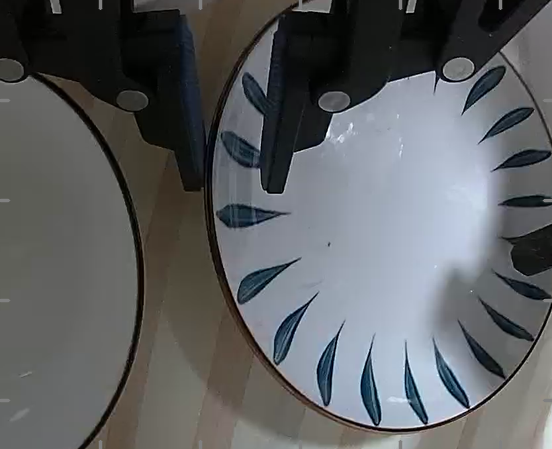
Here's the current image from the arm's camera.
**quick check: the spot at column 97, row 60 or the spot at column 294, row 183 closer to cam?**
the spot at column 97, row 60

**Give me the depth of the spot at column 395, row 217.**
6.8 inches

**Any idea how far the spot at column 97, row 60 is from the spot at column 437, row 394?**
6.7 inches

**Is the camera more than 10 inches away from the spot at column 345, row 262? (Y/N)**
N

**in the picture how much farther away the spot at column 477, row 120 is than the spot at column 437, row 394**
1.0 inches

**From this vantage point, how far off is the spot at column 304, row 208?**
6.2 inches

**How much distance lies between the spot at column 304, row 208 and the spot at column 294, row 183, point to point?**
0.4 inches

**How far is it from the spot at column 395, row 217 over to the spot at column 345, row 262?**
1.2 inches

